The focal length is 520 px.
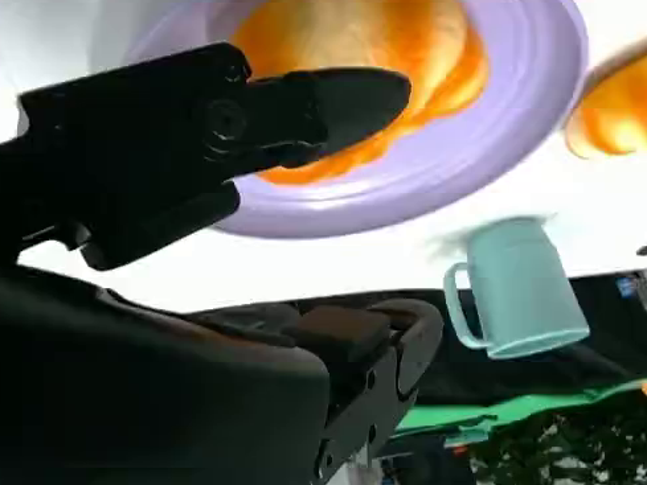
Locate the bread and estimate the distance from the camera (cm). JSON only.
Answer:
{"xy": [352, 42], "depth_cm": 16.3}

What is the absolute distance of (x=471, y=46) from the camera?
0.186 metres

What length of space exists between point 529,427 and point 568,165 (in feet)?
14.302

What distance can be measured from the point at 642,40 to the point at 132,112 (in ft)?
0.821

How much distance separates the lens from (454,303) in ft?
1.306

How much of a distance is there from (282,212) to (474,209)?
0.153 m

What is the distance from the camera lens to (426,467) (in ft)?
10.950

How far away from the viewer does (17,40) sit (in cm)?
18.0

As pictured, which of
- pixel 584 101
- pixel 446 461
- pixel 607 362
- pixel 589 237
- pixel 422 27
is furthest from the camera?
pixel 446 461

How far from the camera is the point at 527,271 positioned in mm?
390

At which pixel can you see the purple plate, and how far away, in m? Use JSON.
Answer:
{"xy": [512, 89], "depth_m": 0.241}

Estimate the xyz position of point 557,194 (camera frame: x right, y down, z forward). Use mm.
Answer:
(175, -36, 381)

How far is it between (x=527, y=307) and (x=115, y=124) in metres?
0.359

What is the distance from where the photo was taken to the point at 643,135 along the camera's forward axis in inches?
9.83

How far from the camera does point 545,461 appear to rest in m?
4.054

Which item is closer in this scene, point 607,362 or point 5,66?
point 5,66

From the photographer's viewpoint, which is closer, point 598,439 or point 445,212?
point 445,212

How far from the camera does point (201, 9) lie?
0.531 feet

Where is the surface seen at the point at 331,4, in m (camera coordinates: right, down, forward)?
(0.003, -0.075, 0.161)
